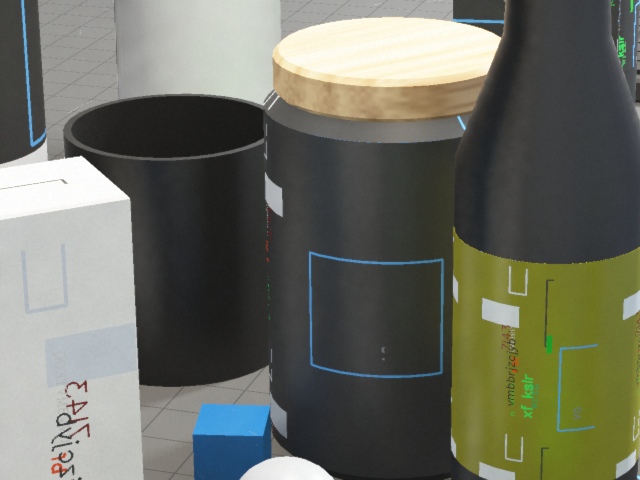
Operator: For this image, determine the depth of the mug located at [188, 228]. Reply in plain English.
Robot: 0.776 metres from the camera.
Operator: does pixel [538, 218] exceed 0.36 metres in distance from the camera
(Y/N)
Robot: Y.
Operator: Give the 3D distance separating the mug located at [188, 228] and the block located at [230, 440]. Reply in plain English.
Robot: I get 0.104 metres.
Operator: Using depth, how far is pixel [72, 215] from the jar located at [366, 240]? Reply in plain English.
Robot: approx 0.178 metres
Operator: Where along the depth axis is the block located at [230, 440], counting from the camera? Reply in plain English.
Robot: 0.705 metres or so.
Operator: Pixel [486, 211] vs pixel [72, 215], which is nearer the lens? Reply in plain English.
Robot: Pixel [72, 215].
